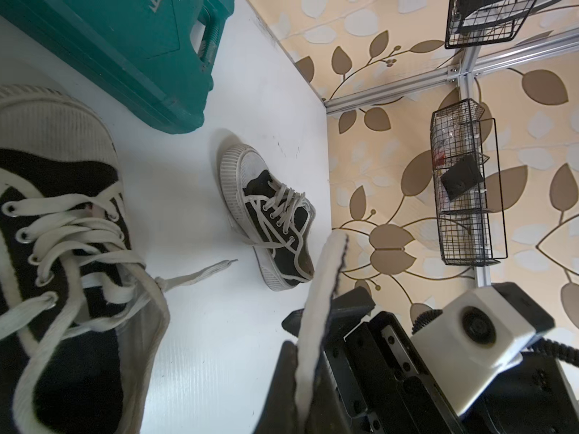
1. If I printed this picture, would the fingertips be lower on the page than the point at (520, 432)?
No.
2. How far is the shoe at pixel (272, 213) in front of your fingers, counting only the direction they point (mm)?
Still 253 mm.
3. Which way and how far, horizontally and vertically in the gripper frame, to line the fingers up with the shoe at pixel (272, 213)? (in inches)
You'd move 1.6 in left and 2.6 in down.
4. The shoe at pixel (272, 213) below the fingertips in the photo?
No.
